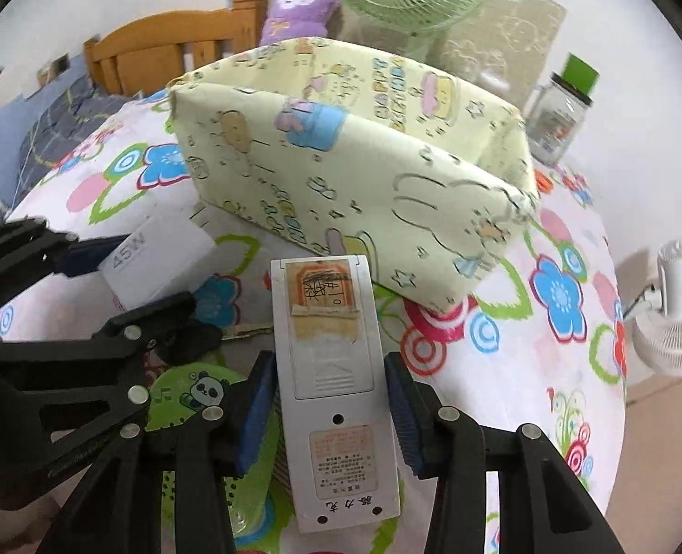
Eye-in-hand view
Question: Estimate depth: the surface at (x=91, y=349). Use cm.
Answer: Approximately 6.7 centimetres.

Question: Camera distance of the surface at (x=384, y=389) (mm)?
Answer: I'd estimate 107 millimetres.

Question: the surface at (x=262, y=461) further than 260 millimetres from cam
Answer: no

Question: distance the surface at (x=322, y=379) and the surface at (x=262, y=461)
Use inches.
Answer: Somewhere around 2.2 inches.

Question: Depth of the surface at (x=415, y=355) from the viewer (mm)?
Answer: 155 millimetres.

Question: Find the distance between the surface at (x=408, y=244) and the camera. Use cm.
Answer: It's about 13.0 centimetres away.

